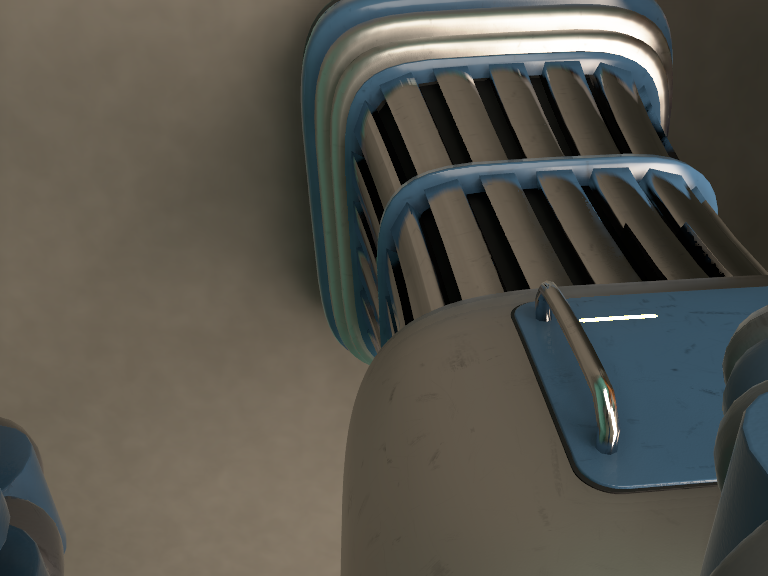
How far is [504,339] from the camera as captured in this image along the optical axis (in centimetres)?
30.7

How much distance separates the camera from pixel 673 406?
0.254 metres

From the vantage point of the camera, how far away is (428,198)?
22.05 inches

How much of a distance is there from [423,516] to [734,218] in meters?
1.035

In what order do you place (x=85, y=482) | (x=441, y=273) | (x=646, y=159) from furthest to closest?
(x=85, y=482), (x=646, y=159), (x=441, y=273)

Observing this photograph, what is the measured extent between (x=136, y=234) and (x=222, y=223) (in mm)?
138

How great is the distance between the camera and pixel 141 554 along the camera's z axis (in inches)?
55.58

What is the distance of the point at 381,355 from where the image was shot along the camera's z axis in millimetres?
348

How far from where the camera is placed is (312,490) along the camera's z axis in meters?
1.343

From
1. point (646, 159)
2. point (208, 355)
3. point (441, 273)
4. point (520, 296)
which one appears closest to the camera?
point (520, 296)

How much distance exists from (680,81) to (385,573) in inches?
37.46

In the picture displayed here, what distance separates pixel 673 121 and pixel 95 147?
33.90 inches

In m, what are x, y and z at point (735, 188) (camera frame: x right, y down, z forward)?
(0.556, -0.157, 1.064)

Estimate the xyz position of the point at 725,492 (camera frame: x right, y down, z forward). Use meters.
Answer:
(0.042, 0.025, 0.082)

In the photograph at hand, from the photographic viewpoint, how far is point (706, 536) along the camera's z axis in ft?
0.673

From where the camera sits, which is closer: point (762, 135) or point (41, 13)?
point (41, 13)

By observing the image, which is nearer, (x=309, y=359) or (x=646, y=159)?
(x=646, y=159)

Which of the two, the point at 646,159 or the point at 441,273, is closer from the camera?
the point at 441,273

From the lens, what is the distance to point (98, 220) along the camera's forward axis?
1.048m

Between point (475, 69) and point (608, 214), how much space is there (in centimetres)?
28.6

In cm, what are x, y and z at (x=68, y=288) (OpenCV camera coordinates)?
(-51.8, 0.1, 110.4)

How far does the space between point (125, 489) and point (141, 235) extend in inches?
21.99

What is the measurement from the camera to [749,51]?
0.963 metres
